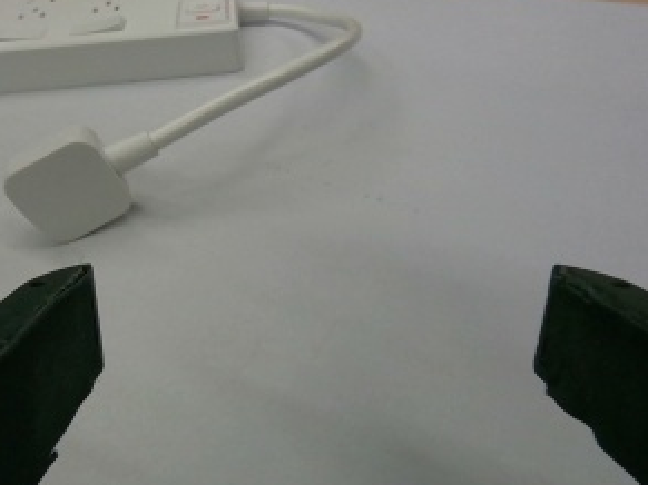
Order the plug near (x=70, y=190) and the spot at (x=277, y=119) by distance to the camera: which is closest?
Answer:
Between the spot at (x=277, y=119) and the plug near (x=70, y=190), the nearer to the camera turns out to be the plug near (x=70, y=190).
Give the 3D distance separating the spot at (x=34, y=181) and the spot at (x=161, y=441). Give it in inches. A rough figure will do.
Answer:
The 3D distance between the spot at (x=34, y=181) and the spot at (x=161, y=441) comes to 4 inches.
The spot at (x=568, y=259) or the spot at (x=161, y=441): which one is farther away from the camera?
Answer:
Comparing the spot at (x=161, y=441) and the spot at (x=568, y=259), the more distant object is the spot at (x=568, y=259).
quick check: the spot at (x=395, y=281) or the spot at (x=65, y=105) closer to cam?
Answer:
Of the spot at (x=395, y=281) and the spot at (x=65, y=105), the camera is closer to the spot at (x=395, y=281).
